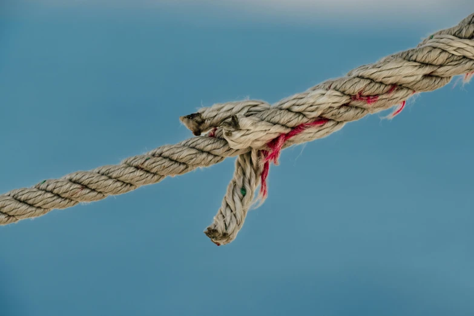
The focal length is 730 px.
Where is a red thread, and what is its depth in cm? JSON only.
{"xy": [278, 148], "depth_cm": 49.0}
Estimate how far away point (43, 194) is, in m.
0.53
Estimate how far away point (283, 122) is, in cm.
47.7
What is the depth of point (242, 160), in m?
0.51
